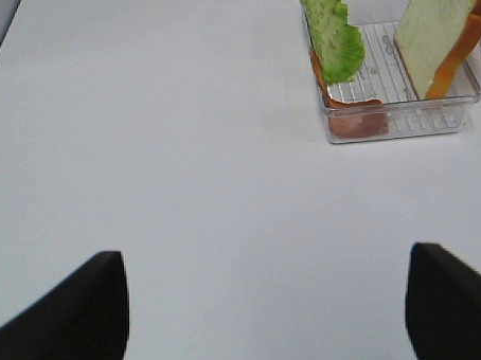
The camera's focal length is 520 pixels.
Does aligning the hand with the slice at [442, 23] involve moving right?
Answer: Yes.
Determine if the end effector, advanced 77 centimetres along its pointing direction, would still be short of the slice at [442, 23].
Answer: No.
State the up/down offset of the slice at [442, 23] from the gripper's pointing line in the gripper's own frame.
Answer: Up 1 centimetre.
